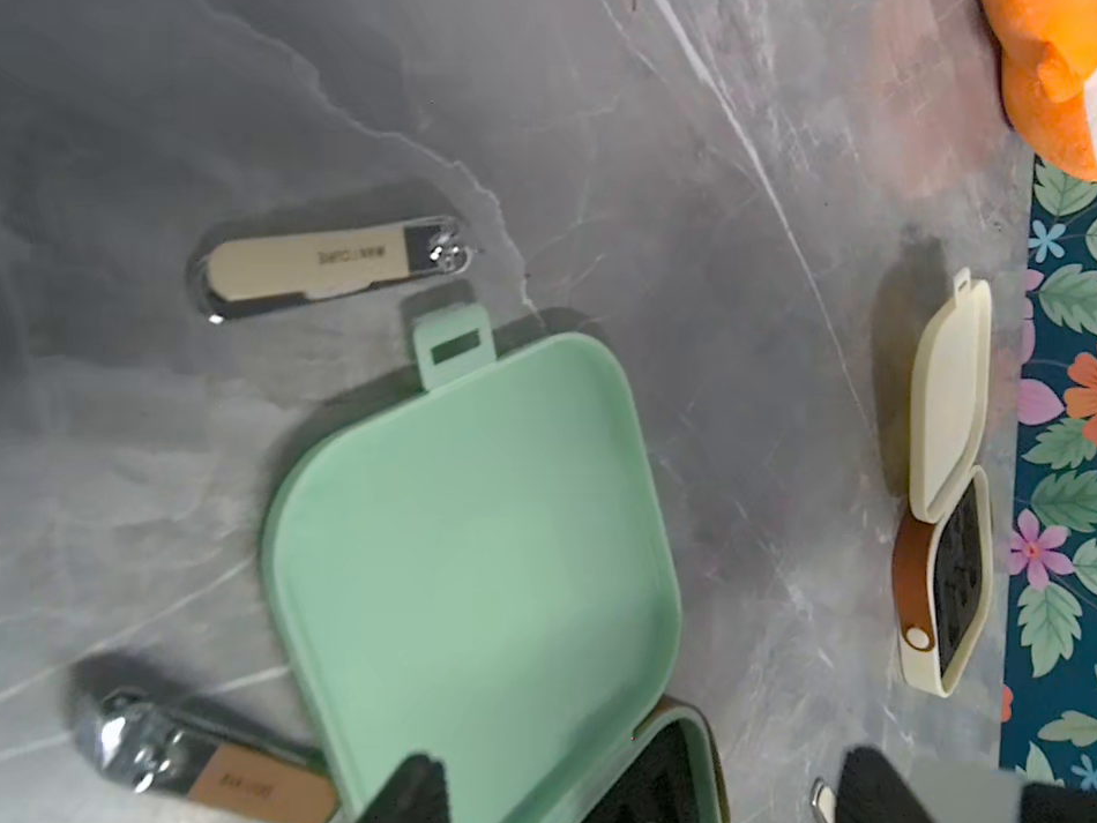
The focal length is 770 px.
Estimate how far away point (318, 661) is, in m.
0.163
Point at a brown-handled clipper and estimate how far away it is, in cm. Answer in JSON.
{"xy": [259, 275], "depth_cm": 14.6}
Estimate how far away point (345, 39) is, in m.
0.161
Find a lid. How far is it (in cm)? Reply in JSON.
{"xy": [467, 550], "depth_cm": 19.2}
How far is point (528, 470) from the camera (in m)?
0.207
